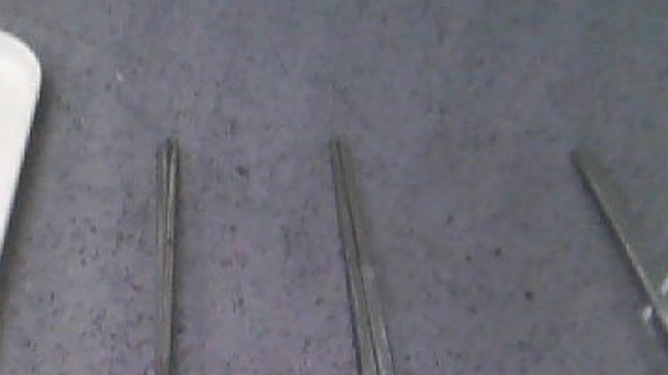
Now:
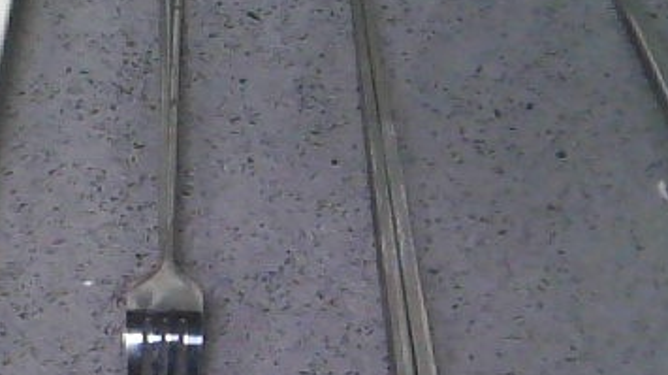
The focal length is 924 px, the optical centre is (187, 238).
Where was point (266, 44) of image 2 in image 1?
[254, 195]
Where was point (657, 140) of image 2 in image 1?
[618, 283]
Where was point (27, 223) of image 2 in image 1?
[31, 359]
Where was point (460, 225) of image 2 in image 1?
[437, 360]
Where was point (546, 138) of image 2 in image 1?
[515, 281]
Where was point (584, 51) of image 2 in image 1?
[545, 202]
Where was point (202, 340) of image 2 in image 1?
out of view
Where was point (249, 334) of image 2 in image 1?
out of view
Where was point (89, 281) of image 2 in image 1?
out of view
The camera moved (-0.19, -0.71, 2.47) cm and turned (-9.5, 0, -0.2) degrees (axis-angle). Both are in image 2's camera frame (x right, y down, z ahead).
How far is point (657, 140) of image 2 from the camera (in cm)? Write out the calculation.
Same point in image 1: (618, 283)
Lens distortion: small
Without the rotation = (618, 283) rotated by (9.5, 0, 0.2) degrees = (621, 131)
Parallax in x = 621 - 657 = -36 px
Pixels from centre = 621 - 187 = 434 px
Depth = (focal length · move right - pixels from centre · move ahead) / parallax = (924 · (-0.19) - 434 · 2.47) / (-36) = (-175.56 - 1071.98) / (-36) = -1247.54 / (-36) = 34.7 cm
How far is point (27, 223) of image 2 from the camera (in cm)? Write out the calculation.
Same point in image 1: (31, 359)
Lens distortion: small
Without the rotation = (31, 359) rotated by (9.5, 0, 0.2) degrees = (32, 205)
Parallax in y = 205 - 223 = -18 px
Pixels from centre = 205 - 238 = -33 px
Depth = (focal length · move down - pixels from centre · move ahead) / parallax = (924 · (-0.71) - (-33) · 2.47) / (-18) = (-656.04 - (-81.51)) / (-18) = -574.53 / (-18) = 31.9 cm
